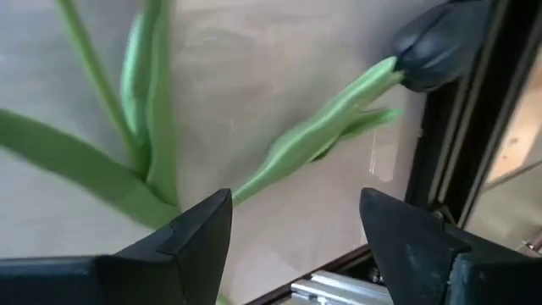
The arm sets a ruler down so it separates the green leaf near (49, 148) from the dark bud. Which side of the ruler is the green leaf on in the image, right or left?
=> left
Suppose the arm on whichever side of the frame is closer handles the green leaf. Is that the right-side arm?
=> no
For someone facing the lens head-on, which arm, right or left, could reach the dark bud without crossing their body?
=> left
